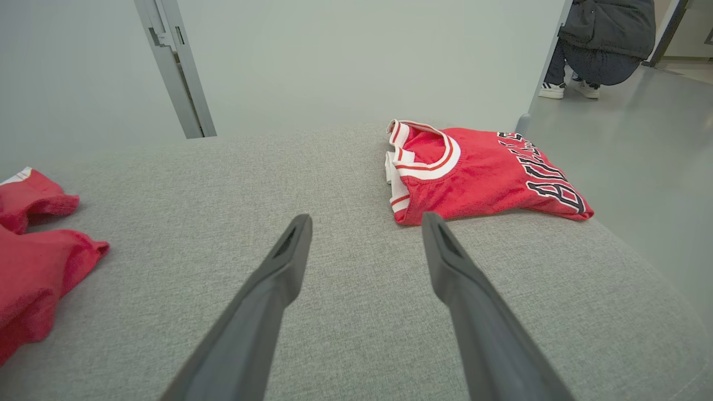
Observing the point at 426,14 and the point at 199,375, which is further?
the point at 426,14

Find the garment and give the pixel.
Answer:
(33, 262)

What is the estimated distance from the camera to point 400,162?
26.0cm

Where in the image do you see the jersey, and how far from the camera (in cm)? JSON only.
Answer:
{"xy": [479, 172], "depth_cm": 29.1}

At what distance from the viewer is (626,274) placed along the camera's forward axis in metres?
0.235

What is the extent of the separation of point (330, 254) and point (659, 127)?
2.951 metres

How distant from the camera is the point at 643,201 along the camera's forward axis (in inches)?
50.92

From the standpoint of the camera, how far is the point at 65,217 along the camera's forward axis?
0.849ft

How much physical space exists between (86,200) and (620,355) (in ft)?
1.617

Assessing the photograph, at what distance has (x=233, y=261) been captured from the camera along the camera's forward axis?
22.3 centimetres

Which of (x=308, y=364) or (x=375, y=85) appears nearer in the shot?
(x=308, y=364)

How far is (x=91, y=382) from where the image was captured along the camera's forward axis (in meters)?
0.155

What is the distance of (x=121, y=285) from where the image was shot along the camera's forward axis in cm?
20.2

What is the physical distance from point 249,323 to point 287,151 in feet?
1.098

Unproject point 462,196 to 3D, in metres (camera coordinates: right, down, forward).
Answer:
(0.109, -0.003, 0.275)

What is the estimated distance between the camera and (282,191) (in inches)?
11.72

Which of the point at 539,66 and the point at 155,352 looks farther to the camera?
the point at 539,66

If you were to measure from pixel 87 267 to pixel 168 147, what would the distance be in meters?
0.242

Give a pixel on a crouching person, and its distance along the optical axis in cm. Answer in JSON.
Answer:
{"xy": [605, 39], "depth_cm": 161.4}

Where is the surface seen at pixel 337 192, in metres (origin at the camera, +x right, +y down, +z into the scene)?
(-0.018, -0.007, 0.299)
